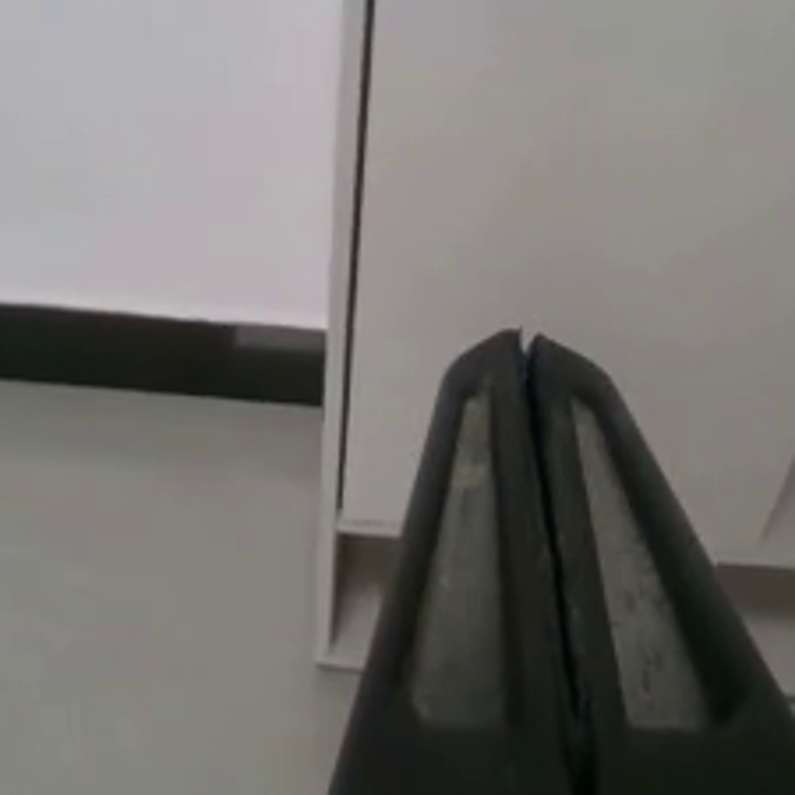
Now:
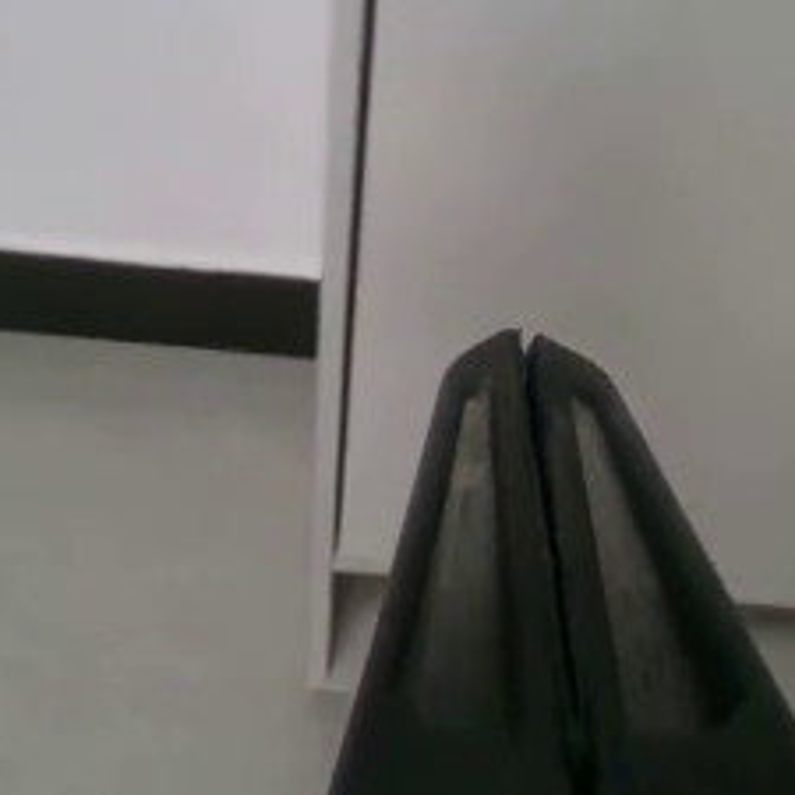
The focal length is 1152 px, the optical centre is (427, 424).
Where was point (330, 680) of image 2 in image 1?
[333, 655]
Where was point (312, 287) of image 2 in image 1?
[317, 328]
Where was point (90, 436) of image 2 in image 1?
[119, 467]
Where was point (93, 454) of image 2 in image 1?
[122, 481]
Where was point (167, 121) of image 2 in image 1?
[194, 193]
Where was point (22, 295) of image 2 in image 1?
[62, 348]
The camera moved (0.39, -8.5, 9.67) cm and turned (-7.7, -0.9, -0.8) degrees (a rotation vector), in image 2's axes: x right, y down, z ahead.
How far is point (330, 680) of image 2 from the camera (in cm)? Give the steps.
Match in image 1: (333, 655)
Lens distortion: small
Corrected for the turn = (333, 655) rotated by (7.7, 0.9, 0.8) degrees = (351, 496)
Parallax in y = 496 − 680 = -184 px
Pixels from centre = 496 − 424 = 72 px
Depth = (focal length × move down − pixels from centre × move ahead) / parallax = (1152 × (-8.5) − 72 × 9.67) / (-184) = (-9792 − 696.24) / (-184) = -10488.24 / (-184) = 57.0 cm
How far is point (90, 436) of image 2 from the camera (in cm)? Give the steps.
Match in image 1: (119, 467)
Lens distortion: small
Corrected for the turn = (119, 467) rotated by (7.7, 0.9, 0.8) degrees = (138, 308)
Parallax in y = 308 − 436 = -128 px
Pixels from centre = 308 − 424 = -116 px
Depth = (focal length × move down − pixels from centre × move ahead) / parallax = (1152 × (-8.5) − (-116) × 9.67) / (-128) = (-9792 − (-1121.72)) / (-128) = -8670.28 / (-128) = 67.7 cm
